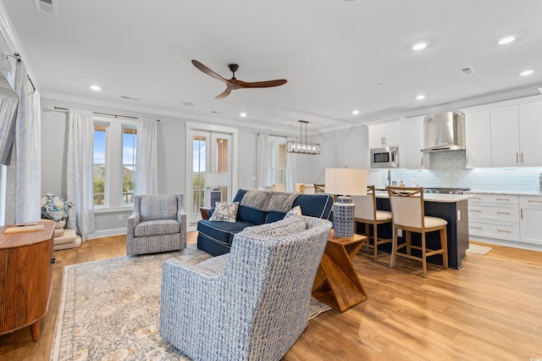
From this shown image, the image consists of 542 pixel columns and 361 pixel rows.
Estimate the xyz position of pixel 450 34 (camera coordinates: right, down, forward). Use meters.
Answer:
(1.86, -1.51, 2.62)

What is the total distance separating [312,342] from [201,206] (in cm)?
473

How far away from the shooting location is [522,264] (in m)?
3.43

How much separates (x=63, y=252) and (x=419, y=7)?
5.50 m

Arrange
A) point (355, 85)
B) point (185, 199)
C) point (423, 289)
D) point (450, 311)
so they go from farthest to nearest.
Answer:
point (185, 199), point (355, 85), point (423, 289), point (450, 311)

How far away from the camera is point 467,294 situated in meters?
2.57

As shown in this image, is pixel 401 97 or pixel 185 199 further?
pixel 185 199

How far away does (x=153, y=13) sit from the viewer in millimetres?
2301

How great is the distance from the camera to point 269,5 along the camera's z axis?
218 cm

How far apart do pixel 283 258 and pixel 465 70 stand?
13.0 ft

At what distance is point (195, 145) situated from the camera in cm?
601

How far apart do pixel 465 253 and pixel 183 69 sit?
4.88 meters

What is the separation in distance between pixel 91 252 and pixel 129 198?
156 centimetres

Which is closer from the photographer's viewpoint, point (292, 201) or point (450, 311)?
point (450, 311)

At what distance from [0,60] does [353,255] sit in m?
3.55

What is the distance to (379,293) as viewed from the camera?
2.60 m

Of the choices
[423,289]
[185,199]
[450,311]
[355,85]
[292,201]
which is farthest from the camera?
[185,199]

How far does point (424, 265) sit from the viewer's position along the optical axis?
9.94ft

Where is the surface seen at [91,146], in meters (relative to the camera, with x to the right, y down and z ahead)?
(-3.33, -0.64, 4.69)

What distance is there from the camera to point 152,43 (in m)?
2.82

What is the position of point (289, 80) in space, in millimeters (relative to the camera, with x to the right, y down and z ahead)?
(279, -1536, 3871)

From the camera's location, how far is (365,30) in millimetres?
2559
